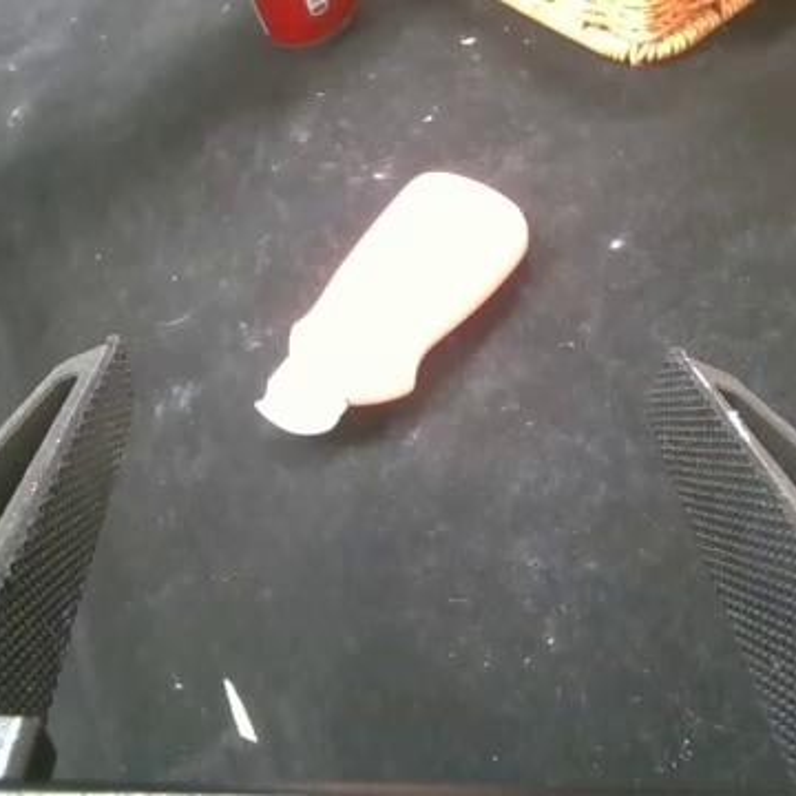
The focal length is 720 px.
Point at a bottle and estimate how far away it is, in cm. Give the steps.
Pixel: (407, 290)
Endpoints: (286, 430), (491, 190)
Span in the image = √((491 - 286)² + (430 - 190)²) = 316 px
Actual span ≈ 11.8 cm
Depth = focal length · actual span / span in the image = 720 · 11.8 / 316 = 26.9 cm
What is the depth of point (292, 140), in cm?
36.7
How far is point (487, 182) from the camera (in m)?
0.307
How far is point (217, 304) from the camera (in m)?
0.326
